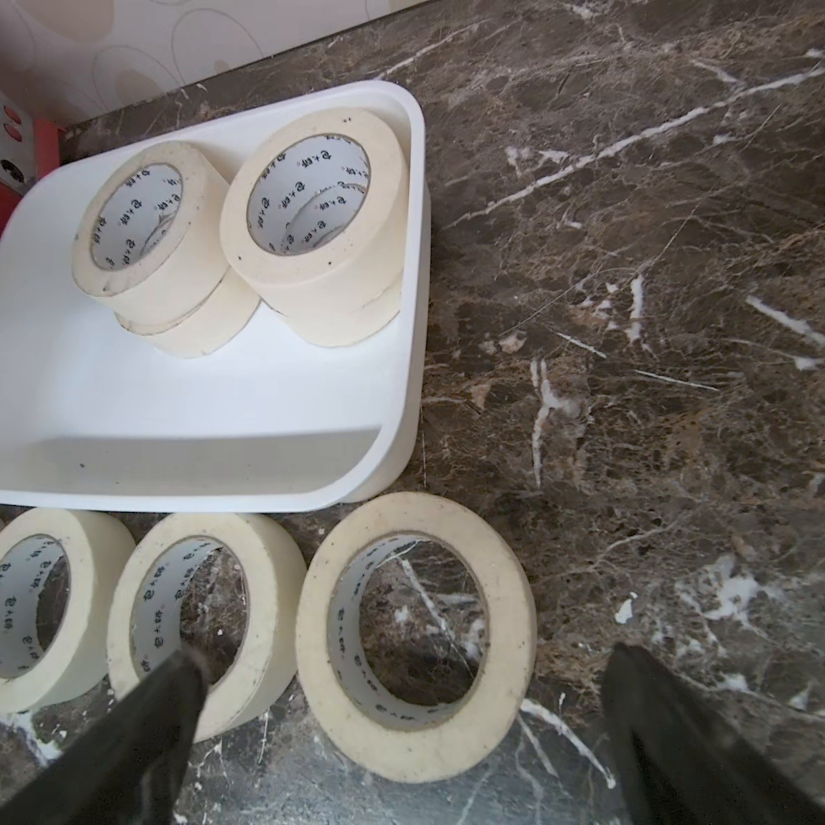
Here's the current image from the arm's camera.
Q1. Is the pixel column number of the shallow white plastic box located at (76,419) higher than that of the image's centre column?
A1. No.

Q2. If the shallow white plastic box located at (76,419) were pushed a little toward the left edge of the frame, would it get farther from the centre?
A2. Yes.

